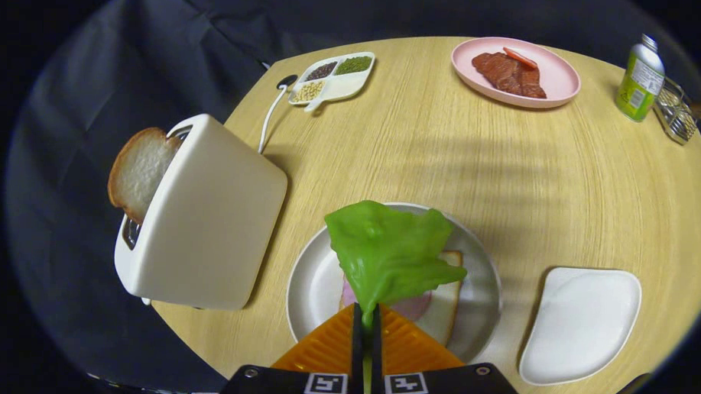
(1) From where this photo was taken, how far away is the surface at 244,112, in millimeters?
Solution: about 540 mm
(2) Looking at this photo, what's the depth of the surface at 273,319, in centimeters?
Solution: about 26.0 cm
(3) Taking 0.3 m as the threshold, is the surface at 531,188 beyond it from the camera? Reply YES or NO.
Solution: NO
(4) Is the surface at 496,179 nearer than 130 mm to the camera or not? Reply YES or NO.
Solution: NO
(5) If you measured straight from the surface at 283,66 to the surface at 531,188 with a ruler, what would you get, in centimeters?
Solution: about 68.6 cm
